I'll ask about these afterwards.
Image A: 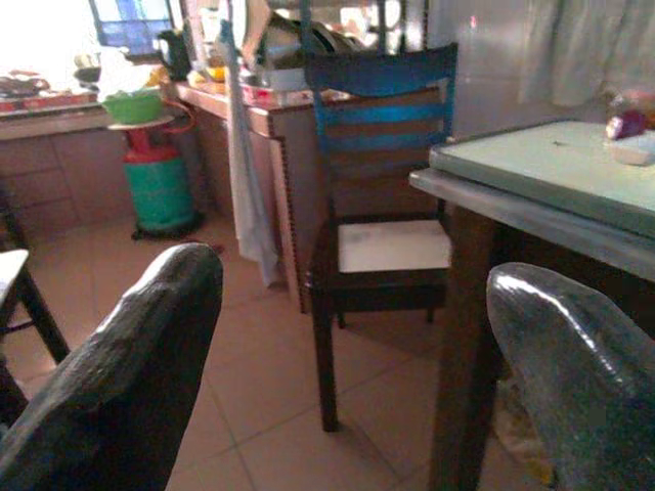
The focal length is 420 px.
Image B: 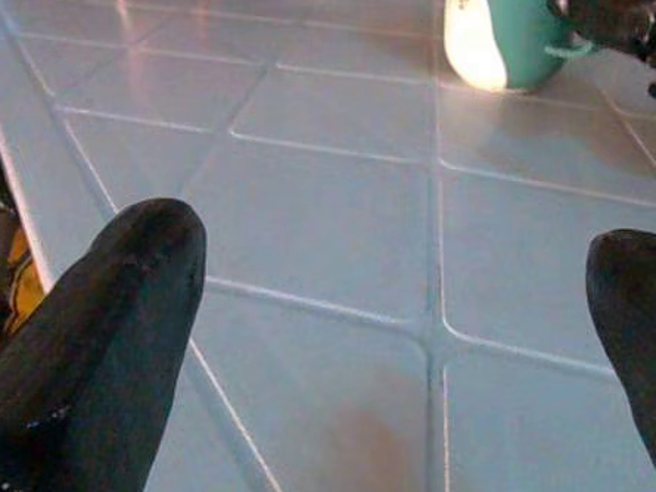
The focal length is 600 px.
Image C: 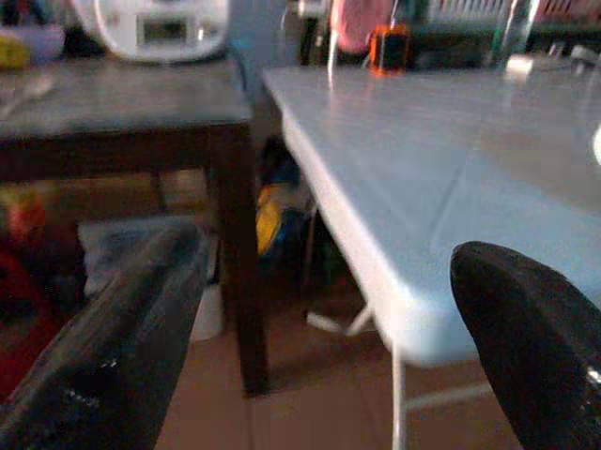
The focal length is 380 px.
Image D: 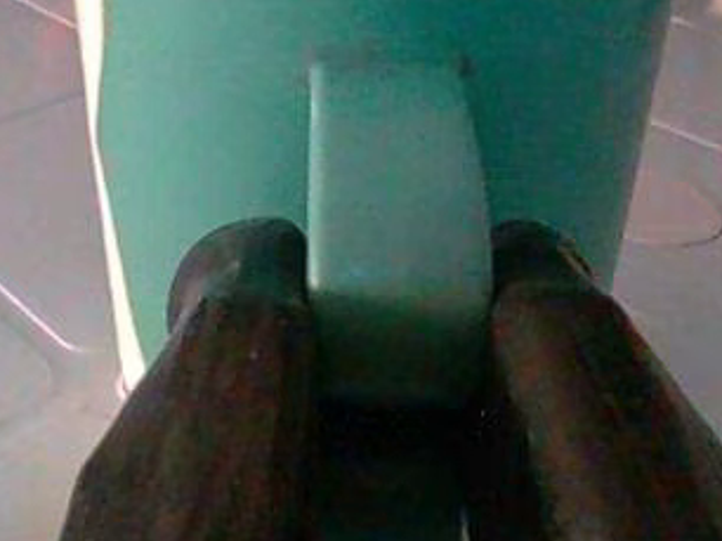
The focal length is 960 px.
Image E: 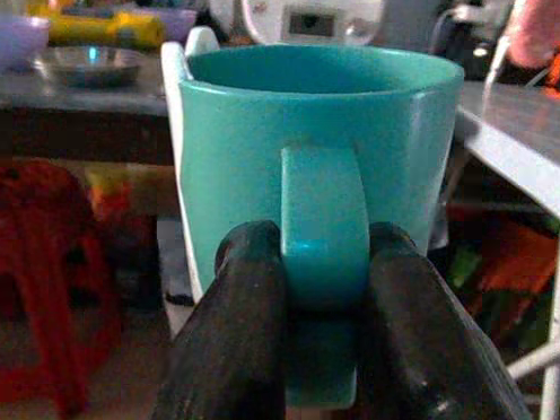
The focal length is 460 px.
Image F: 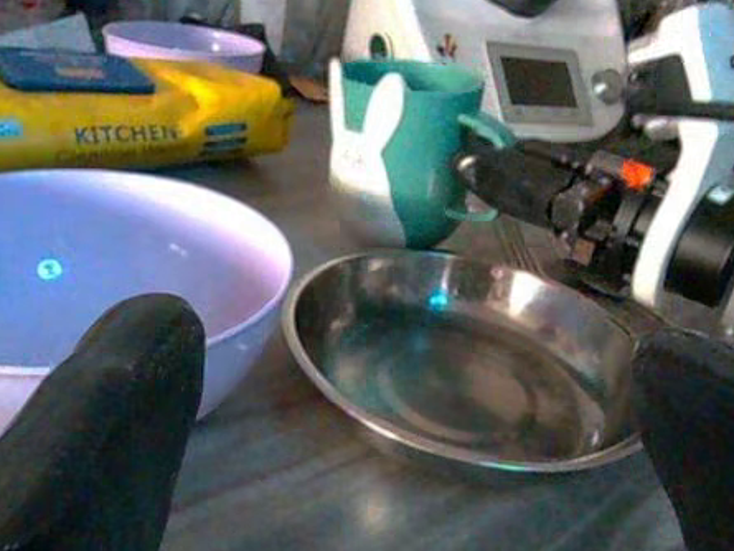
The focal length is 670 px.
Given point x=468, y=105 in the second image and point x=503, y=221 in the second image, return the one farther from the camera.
Point x=468, y=105 in the second image is further.
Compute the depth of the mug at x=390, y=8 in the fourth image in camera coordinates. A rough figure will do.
Close to 94 millimeters.
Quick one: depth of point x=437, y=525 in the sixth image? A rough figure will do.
It's about 223 millimeters away.
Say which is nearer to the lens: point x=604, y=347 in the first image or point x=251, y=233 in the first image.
Should be point x=604, y=347 in the first image.
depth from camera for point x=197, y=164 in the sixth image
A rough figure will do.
Roughly 471 millimeters.
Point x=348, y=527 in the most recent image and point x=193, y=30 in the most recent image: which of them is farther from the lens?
My answer is point x=193, y=30 in the most recent image.
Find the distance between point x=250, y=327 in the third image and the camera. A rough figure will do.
The depth is 789 millimeters.
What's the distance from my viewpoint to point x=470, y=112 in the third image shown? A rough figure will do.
517 millimeters.
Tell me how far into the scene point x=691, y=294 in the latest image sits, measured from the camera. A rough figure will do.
Estimated at 255 millimeters.
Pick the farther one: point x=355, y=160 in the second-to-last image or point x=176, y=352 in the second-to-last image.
Point x=355, y=160 in the second-to-last image sits farther back.
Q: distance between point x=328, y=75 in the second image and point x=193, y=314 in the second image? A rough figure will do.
About 298 millimeters, straight-line.
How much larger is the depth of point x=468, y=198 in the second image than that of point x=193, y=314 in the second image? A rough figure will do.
It's 151 millimeters farther away.
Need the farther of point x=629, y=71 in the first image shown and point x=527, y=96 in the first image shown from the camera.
Point x=527, y=96 in the first image shown, it's more distant.
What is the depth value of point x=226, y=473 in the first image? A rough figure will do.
Depth: 934 millimeters.
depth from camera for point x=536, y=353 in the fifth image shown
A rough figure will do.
The camera is 728 millimeters from point x=536, y=353 in the fifth image shown.
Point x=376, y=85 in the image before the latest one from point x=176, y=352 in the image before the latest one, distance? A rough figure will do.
Estimated: 139 millimeters.
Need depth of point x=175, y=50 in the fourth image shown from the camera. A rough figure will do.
It's roughly 104 millimeters from the lens.
